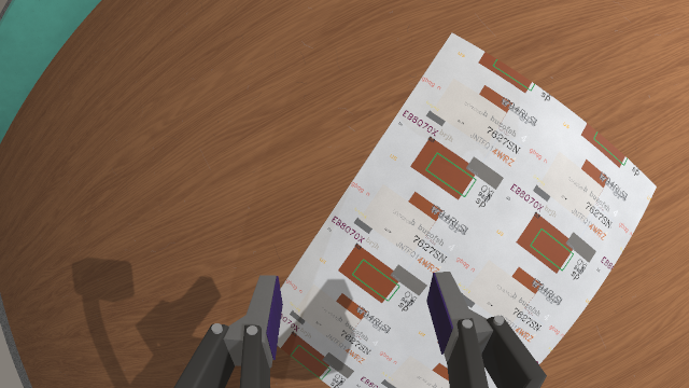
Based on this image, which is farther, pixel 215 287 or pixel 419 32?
pixel 215 287

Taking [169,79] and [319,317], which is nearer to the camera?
[319,317]

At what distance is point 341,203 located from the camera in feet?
0.83

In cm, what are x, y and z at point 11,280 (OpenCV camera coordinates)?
(-74.1, 19.3, 45.7)

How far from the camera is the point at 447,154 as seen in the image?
0.23 m

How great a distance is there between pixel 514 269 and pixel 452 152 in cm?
9.8

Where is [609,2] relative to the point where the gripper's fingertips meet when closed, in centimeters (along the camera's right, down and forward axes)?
(22.5, -21.4, 3.0)

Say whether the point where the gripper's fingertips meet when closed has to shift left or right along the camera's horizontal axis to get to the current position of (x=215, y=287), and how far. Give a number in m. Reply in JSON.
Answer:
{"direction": "left", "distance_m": 0.125}

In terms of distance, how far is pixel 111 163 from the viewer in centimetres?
33.0

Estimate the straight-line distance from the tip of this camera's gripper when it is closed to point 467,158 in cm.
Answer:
13.0

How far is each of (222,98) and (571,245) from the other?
31.7 cm

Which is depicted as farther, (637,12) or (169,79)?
(169,79)

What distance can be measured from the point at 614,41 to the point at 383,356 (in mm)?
324

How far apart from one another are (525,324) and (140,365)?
1.386 feet

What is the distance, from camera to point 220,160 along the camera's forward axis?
0.28 meters

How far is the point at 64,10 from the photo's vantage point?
0.33m

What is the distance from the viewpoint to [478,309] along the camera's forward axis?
0.738 feet

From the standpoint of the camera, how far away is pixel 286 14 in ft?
0.88

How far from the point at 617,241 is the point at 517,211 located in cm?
9.2

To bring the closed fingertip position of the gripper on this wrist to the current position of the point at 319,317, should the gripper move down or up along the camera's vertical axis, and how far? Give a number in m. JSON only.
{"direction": "down", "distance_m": 0.053}

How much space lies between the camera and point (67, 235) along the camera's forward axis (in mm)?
364

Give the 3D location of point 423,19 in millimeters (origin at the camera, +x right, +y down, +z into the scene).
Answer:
(63, -139, 236)

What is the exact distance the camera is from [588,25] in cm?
19.8

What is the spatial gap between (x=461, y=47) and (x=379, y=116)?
85 millimetres

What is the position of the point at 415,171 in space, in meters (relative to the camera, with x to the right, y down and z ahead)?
(0.051, -0.016, 0.239)
